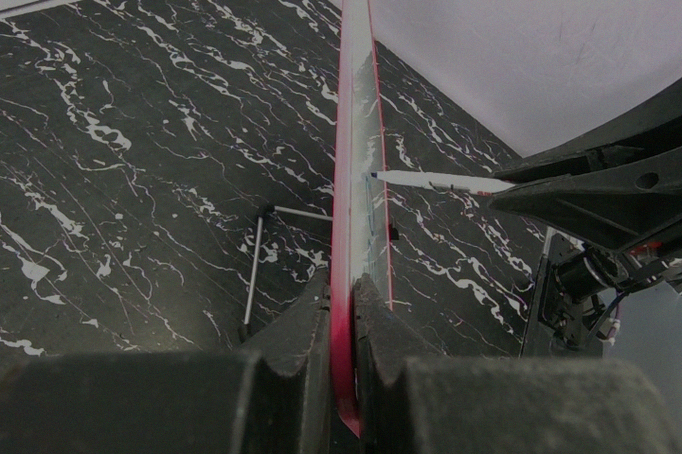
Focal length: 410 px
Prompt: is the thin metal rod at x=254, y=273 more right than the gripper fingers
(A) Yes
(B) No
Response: (B) No

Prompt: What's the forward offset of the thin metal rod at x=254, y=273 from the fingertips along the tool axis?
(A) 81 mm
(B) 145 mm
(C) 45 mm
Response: (B) 145 mm

